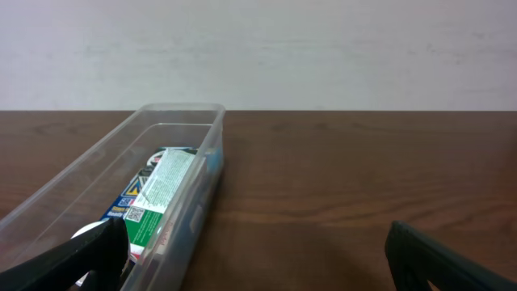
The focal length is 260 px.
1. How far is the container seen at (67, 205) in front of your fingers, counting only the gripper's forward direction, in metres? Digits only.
0.14
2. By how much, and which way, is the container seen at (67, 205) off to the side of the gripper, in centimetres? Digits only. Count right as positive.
-19
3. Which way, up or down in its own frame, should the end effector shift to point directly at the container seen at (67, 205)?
down
